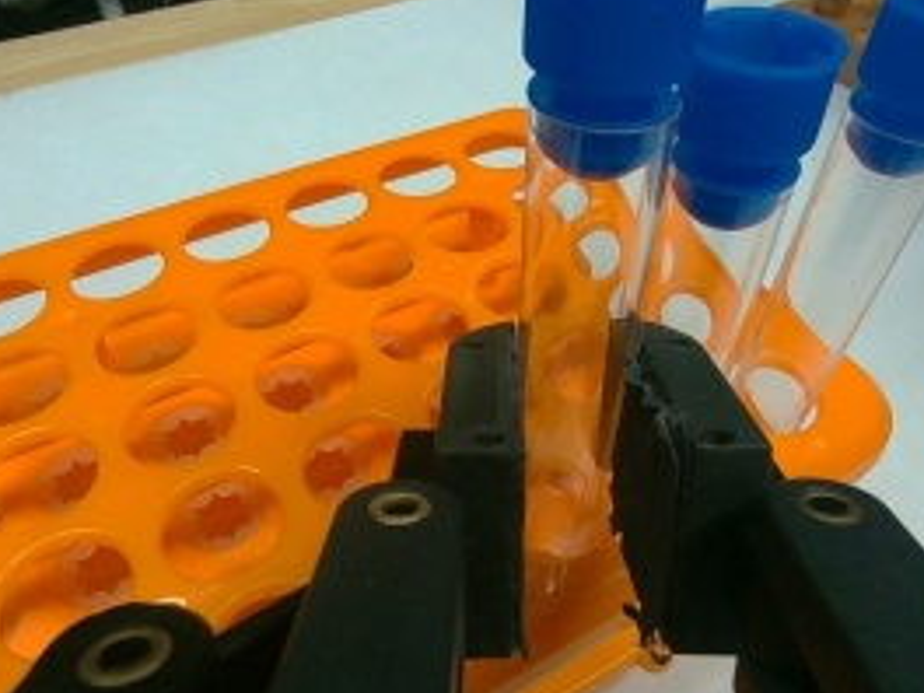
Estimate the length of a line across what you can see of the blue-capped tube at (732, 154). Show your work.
Real span ≈ 3.5 cm
Endpoints: (672, 323), (785, 10)
Span in pixels = sqrt((785 - 672)^2 + (323 - 10)^2) = 333 px
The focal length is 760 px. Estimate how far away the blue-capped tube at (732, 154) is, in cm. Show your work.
Depth = focal length * real span / span in pixels = 760 * 3.5 / 333 = 8.0 cm
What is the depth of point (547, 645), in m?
0.091
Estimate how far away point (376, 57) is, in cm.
31.6
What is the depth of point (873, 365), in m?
0.206
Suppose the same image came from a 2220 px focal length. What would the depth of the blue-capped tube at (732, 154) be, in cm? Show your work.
Depth = focal length * real span / span in pixels = 2220 * 3.5 / 333 = 23.3 cm
